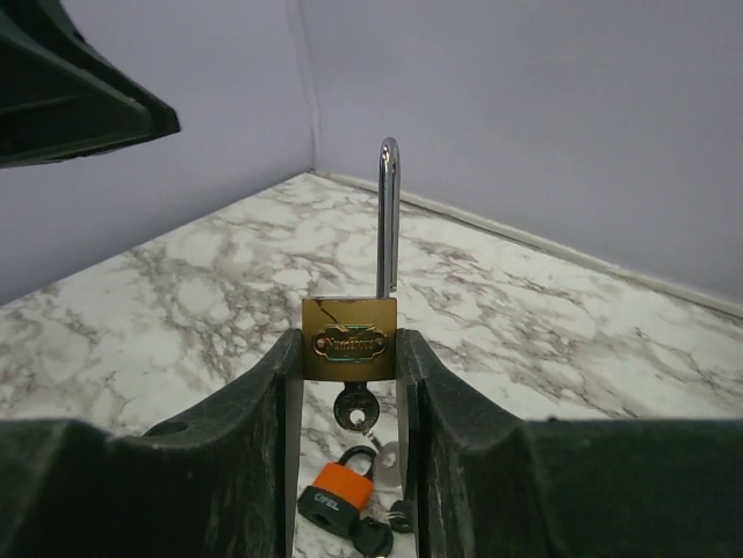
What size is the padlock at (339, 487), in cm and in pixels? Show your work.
Actual size: about 6.9 cm
Edges: (320, 526), (360, 447)
Size in pixels = sqrt((360 - 320)^2 + (526 - 447)^2) = 89 px
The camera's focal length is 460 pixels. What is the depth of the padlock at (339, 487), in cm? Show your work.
Distance from the camera = focal length * actual size / size in pixels = 460 * 6.9 / 89 = 35.7 cm
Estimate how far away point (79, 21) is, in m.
0.578
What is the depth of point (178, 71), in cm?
68.7
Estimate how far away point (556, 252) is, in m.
0.621
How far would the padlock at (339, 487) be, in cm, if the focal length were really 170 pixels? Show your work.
Distance from the camera = focal length * actual size / size in pixels = 170 * 6.9 / 89 = 13.2 cm
